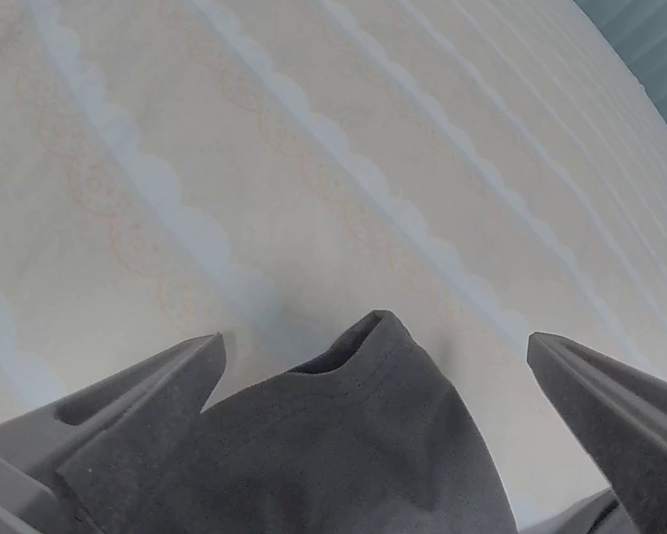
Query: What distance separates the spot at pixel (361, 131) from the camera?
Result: 15.8 centimeters
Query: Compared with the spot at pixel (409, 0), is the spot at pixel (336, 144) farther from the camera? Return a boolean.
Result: false
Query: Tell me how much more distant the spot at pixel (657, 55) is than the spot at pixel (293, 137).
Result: 53.4 centimeters
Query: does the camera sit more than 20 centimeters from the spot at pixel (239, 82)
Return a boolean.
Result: false
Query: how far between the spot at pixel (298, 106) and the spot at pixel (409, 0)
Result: 17.1 centimeters
